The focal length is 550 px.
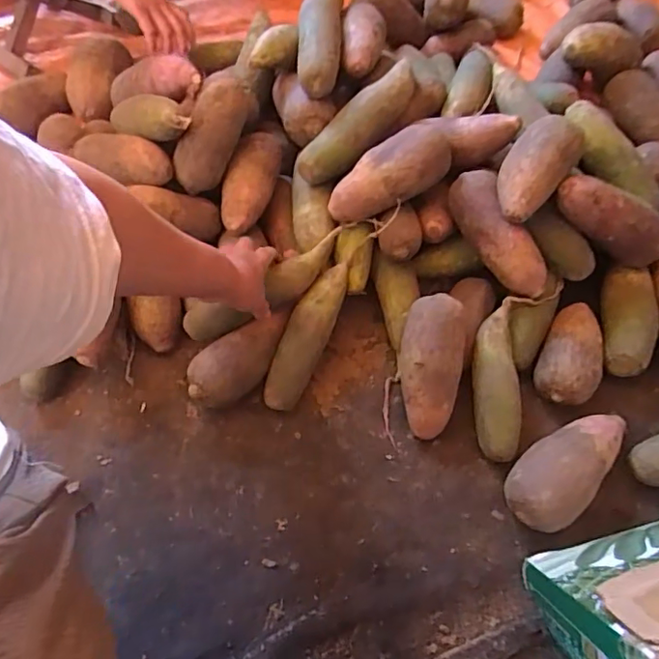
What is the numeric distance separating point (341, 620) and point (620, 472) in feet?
1.130

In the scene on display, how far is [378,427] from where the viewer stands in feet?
2.152

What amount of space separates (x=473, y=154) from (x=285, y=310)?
0.991 ft

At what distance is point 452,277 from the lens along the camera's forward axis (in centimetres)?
72.8

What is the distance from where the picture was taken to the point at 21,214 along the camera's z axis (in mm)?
209

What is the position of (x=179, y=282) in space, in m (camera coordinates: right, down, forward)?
(-0.124, -0.039, 0.453)

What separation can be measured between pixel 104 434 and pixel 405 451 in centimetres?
36.6

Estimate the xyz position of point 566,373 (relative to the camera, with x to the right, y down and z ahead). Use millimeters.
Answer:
(265, 49, 614)

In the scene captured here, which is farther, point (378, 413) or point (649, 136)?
point (649, 136)

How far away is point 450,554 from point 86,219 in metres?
0.502

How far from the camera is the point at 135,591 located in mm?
591

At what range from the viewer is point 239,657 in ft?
1.841

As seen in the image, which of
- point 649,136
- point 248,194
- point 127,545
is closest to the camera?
point 127,545

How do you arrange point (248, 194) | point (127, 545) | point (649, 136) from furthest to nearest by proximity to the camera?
point (649, 136) → point (248, 194) → point (127, 545)

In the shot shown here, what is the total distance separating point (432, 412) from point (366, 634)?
0.239 metres

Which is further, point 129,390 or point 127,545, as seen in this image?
point 129,390

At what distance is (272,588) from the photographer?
1.928 feet

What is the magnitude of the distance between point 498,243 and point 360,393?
24.0 centimetres

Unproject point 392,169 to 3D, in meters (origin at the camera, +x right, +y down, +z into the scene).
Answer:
(0.072, -0.182, 0.625)

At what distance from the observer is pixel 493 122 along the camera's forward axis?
0.654 m

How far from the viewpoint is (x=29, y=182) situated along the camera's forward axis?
21.9cm

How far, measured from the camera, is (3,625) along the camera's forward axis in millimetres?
240
